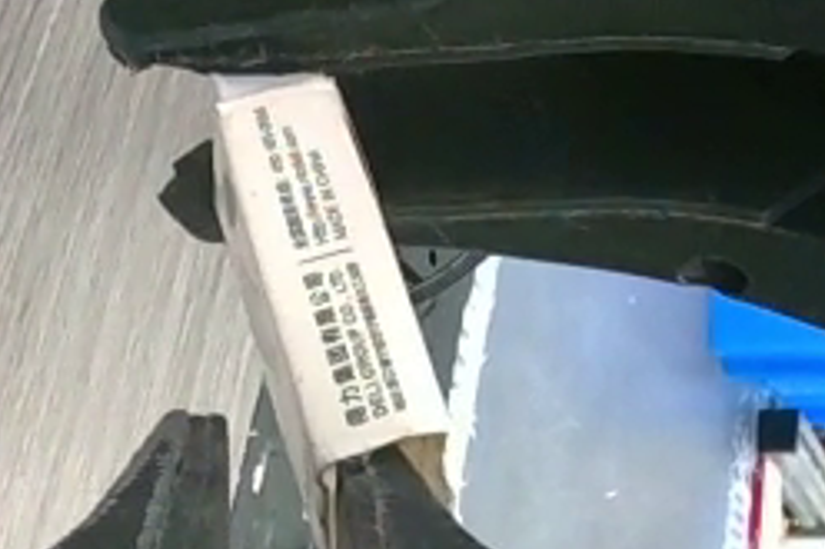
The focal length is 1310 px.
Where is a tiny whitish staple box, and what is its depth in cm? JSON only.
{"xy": [350, 377], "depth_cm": 14.1}
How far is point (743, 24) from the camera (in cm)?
14.8
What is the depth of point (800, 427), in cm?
82.1
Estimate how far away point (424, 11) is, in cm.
15.9
